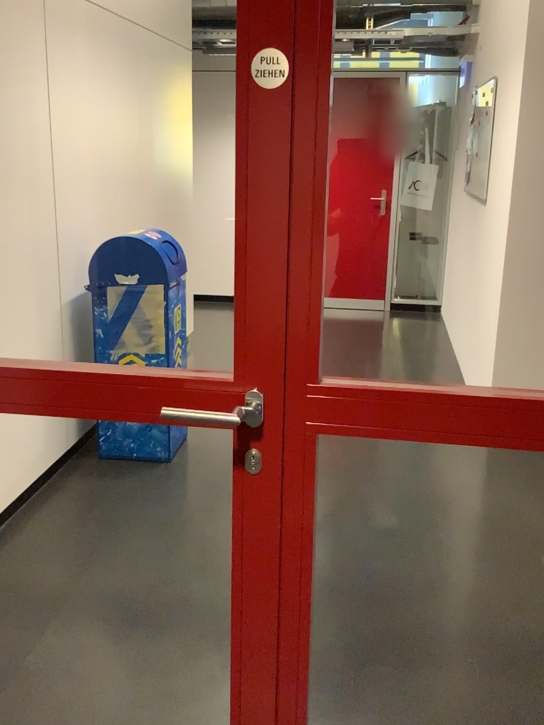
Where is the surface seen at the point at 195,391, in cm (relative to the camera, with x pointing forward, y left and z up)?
(137, 14, -5)

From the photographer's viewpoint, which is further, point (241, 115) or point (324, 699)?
point (324, 699)

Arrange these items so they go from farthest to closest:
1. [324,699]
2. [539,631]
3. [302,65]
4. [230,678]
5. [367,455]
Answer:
1. [367,455]
2. [539,631]
3. [324,699]
4. [230,678]
5. [302,65]

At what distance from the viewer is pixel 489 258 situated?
4.02 meters

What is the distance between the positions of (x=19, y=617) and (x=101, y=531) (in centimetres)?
60

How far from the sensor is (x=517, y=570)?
9.29 ft

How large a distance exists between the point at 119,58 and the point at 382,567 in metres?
3.00

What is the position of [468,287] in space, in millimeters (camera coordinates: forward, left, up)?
(4403, -1127, 431)

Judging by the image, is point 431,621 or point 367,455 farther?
point 367,455

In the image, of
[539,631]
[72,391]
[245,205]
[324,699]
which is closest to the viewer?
[245,205]

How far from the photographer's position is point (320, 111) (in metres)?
1.20

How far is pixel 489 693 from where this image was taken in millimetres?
2212

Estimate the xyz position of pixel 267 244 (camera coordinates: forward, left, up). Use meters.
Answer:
(1.27, 0.01, 0.20)

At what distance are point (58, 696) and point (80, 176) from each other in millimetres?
2345

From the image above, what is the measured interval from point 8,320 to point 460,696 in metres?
2.08

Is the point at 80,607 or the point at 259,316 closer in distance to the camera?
the point at 259,316

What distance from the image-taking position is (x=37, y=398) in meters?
1.41

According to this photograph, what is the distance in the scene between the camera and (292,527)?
142 cm

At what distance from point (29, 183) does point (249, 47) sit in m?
2.14

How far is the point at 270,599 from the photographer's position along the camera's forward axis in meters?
1.46

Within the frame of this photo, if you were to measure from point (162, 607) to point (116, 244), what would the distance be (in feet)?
5.58

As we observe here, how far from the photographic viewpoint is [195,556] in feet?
9.49

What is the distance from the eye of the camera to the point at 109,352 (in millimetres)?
3639
